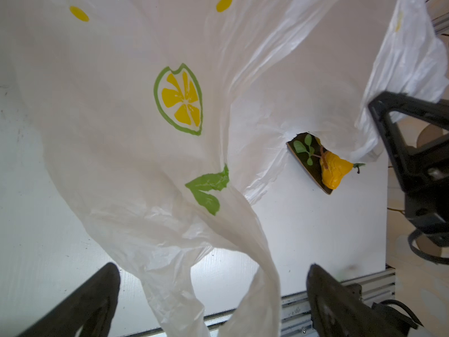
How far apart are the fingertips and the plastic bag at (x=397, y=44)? 7.3 inches.
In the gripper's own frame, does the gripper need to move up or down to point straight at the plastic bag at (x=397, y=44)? Up.
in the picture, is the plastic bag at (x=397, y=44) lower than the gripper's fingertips No.
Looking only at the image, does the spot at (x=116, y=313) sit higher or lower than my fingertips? Lower.
